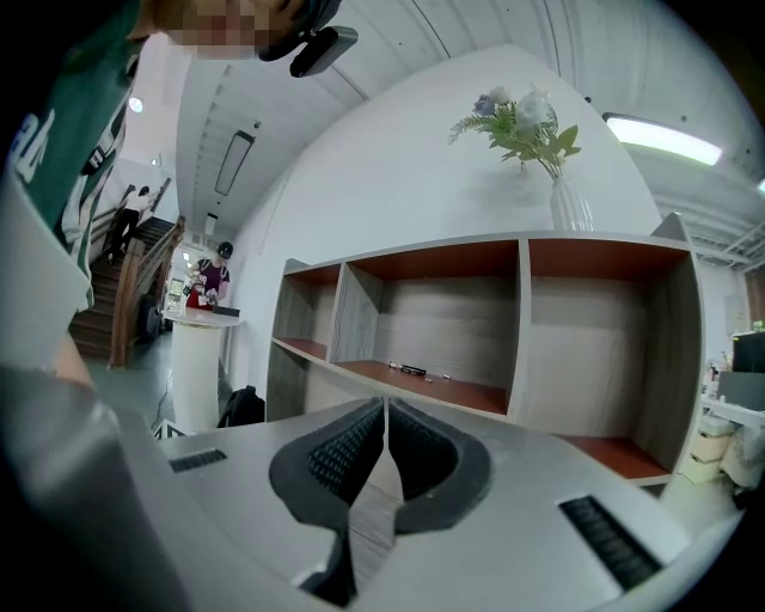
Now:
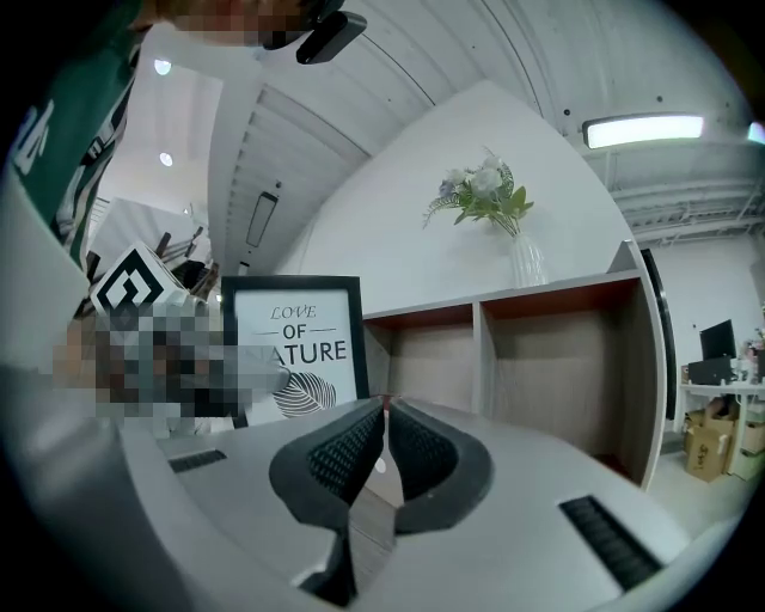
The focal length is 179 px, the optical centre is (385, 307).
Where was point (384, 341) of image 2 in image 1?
[373, 294]
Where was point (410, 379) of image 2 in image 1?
[404, 342]
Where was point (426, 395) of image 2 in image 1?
[424, 361]
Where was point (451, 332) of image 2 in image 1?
[462, 286]
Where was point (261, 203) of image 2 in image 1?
[234, 144]
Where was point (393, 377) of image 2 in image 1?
[382, 338]
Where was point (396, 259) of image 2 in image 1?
[392, 200]
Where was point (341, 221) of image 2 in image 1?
[325, 163]
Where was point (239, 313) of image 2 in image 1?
moved
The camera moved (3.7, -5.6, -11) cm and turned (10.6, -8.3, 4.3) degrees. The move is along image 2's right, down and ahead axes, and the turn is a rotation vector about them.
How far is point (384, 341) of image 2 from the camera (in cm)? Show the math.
Match in image 1: (373, 294)
Lens distortion: small
Without the rotation = (373, 294) rotated by (-10.6, 8.3, -4.3) degrees = (399, 327)
Parallax in x = 399 - 384 = 15 px
Pixels from centre = 399 - 385 = 14 px
Depth = (focal length × move right - pixels from centre × move ahead) / parallax = (179 × 3.7 - 14 × (-11)) / 15 = (662.3 - (-154)) / 15 = 816.3 / 15 = 54.4 cm
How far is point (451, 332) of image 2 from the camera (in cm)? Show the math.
Match in image 1: (462, 286)
Lens distortion: small
Without the rotation = (462, 286) rotated by (-10.6, 8.3, -4.3) degrees = (494, 312)
Parallax in x = 494 - 451 = 43 px
Pixels from centre = 494 - 385 = 109 px
Depth = (focal length × move right - pixels from centre × move ahead) / parallax = (179 × 3.7 - 109 × (-11)) / 43 = (662.3 - (-1199)) / 43 = 1861.3 / 43 = 43.3 cm
